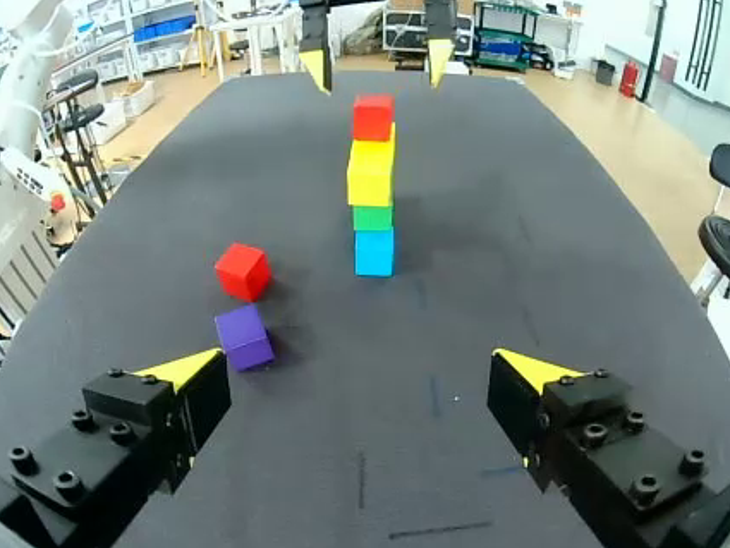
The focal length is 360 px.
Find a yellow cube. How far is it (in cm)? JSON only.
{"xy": [370, 170], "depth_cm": 25.3}
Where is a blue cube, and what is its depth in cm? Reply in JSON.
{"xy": [373, 258], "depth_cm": 28.9}
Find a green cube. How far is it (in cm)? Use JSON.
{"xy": [370, 219], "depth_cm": 27.9}
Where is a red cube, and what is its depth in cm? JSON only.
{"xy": [244, 274], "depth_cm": 25.4}
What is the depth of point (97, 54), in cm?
226.8
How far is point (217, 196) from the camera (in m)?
0.38
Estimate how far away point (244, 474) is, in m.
0.17
